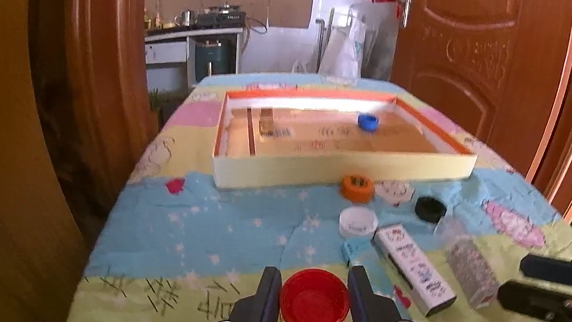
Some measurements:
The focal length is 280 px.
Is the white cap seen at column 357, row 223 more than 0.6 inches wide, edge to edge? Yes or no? Yes.
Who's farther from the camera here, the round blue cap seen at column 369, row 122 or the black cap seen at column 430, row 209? The round blue cap.
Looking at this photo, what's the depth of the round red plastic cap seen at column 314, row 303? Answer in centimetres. 11.4 centimetres.
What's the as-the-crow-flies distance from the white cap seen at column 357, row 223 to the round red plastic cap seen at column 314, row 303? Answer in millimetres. 111 millimetres.
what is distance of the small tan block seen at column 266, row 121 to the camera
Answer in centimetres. 38.2 centimetres.
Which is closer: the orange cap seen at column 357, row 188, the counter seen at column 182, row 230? The counter.
